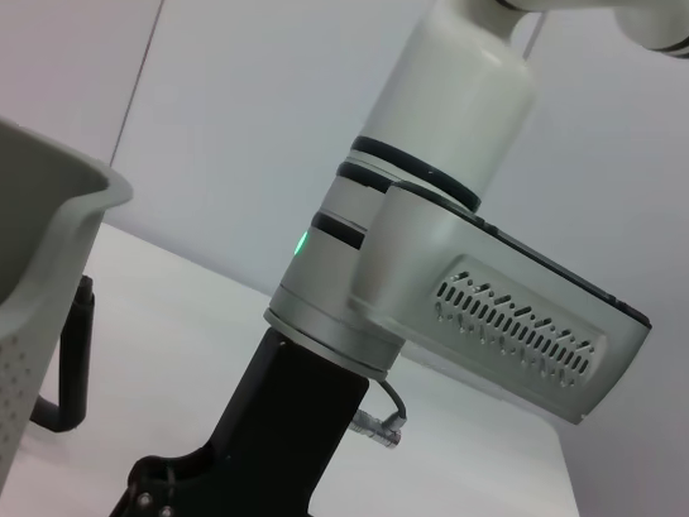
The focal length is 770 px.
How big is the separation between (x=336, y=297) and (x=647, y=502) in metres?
0.67

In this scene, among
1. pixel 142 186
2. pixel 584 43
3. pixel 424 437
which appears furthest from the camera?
pixel 142 186

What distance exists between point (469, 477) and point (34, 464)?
35.3 cm

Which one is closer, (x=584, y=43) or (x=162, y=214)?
(x=584, y=43)

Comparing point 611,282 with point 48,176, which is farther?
point 611,282

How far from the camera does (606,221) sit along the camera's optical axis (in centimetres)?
80.5

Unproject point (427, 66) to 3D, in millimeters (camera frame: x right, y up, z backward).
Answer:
(35, 81, -328)

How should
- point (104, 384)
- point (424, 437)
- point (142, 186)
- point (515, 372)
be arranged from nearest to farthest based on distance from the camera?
1. point (515, 372)
2. point (104, 384)
3. point (424, 437)
4. point (142, 186)

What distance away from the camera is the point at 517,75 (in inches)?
12.97

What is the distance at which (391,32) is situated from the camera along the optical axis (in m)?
0.81

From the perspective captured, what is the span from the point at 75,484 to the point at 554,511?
398 millimetres

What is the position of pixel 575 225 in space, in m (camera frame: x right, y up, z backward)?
(0.241, 0.034, -0.811)

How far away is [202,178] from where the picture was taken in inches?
34.36

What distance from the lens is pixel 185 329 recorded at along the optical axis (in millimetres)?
685

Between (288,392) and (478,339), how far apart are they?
0.270ft

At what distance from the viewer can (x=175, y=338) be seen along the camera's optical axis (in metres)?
0.66

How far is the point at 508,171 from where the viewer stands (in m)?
0.81

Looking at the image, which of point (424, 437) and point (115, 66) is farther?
point (115, 66)

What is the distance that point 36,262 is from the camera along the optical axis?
0.845ft

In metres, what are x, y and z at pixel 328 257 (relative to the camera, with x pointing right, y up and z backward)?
(-0.007, 0.001, -0.320)

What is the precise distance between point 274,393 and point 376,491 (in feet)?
0.86

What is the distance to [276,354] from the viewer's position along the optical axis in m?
0.32

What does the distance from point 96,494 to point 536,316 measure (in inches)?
10.58
